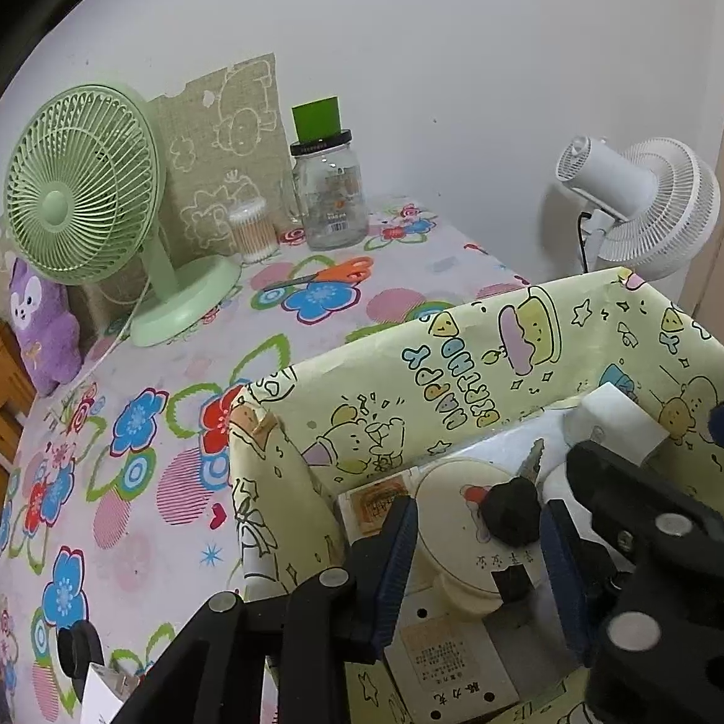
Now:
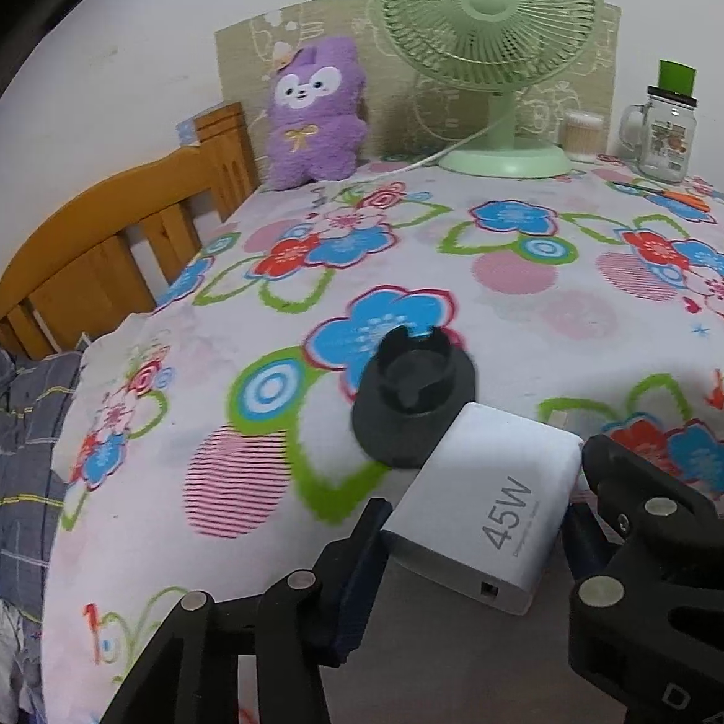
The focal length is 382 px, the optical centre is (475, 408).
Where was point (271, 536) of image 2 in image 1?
out of view
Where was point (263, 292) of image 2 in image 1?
[28, 550]
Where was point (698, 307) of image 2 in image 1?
[223, 517]
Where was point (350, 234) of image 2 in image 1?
[58, 477]
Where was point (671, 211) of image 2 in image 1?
[298, 316]
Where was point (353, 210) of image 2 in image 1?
[65, 436]
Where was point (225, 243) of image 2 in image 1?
[15, 483]
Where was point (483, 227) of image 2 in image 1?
[112, 454]
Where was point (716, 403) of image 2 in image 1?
hidden
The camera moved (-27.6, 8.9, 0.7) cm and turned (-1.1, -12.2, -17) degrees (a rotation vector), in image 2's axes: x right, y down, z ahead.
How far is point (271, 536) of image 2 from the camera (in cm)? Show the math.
Match in image 1: out of view, so can't triangulate
Estimated depth ≈ 12.6 cm
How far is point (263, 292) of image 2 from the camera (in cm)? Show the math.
Match in image 1: (28, 550)
Lens distortion: too large to triangulate
Estimated depth ≈ 22.9 cm
